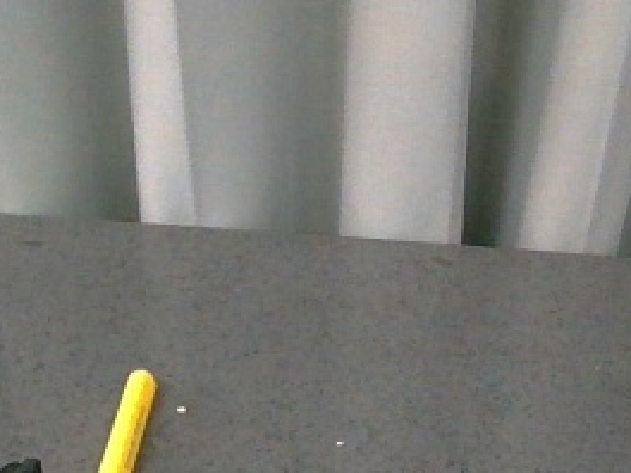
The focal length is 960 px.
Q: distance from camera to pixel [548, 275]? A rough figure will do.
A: Roughly 26 inches from the viewpoint.
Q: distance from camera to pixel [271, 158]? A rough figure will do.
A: Roughly 27 inches from the viewpoint.
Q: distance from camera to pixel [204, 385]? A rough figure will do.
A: Roughly 21 inches from the viewpoint.
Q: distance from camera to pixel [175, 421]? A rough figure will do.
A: Roughly 20 inches from the viewpoint.
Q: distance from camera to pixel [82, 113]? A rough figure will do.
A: Roughly 27 inches from the viewpoint.
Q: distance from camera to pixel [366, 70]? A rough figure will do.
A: Roughly 25 inches from the viewpoint.
